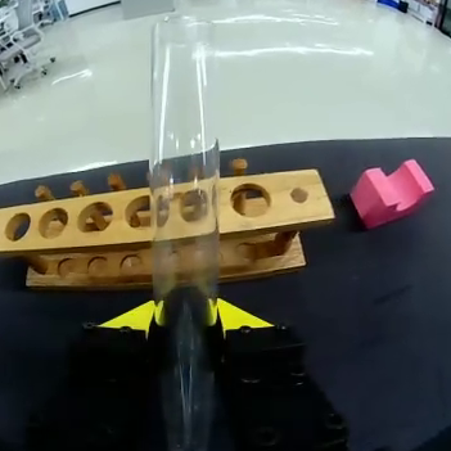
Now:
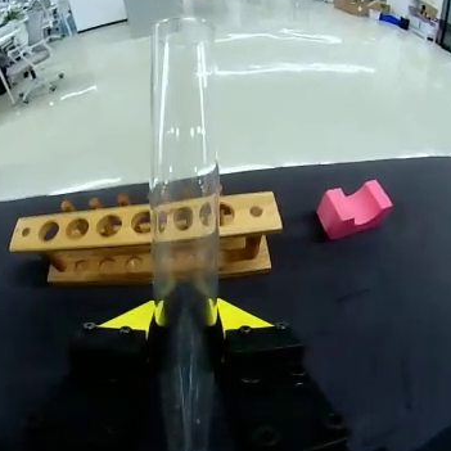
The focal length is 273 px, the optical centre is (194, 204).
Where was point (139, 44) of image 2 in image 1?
[133, 25]
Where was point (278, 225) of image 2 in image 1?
[329, 213]
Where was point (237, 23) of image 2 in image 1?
[232, 4]
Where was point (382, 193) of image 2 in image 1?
[422, 175]
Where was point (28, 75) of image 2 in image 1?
[19, 59]
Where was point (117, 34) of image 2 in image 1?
[110, 15]
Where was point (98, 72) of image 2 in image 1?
[90, 55]
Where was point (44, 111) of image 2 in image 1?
[36, 95]
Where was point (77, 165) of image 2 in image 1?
[70, 149]
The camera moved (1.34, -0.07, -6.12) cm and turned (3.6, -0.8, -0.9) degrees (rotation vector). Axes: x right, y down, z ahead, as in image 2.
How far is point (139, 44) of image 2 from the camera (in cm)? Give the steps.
Same point in image 1: (133, 25)
Lens distortion: too large to triangulate
Depth ≈ 299.7 cm
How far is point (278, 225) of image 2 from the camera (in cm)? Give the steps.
Same point in image 1: (329, 213)
Lens distortion: too large to triangulate
Depth ≈ 19.8 cm
